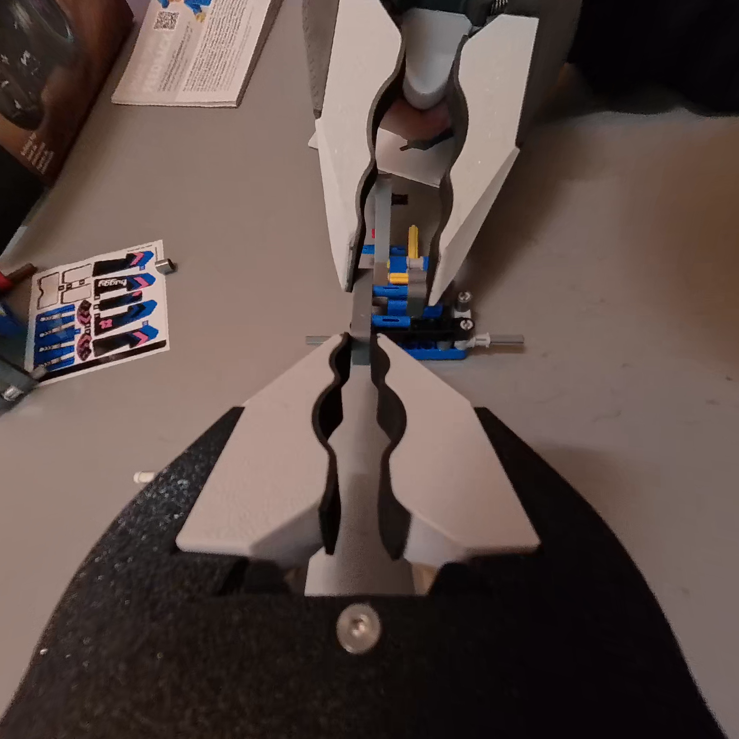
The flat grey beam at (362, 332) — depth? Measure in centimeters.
About 14.6 cm
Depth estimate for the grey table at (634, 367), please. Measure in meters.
About 0.176 m
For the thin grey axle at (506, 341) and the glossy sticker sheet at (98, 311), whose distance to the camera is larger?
The glossy sticker sheet
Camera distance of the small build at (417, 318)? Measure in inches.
About 6.6 in
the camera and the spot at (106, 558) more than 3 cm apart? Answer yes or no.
Yes
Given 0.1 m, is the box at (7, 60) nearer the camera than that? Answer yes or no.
No
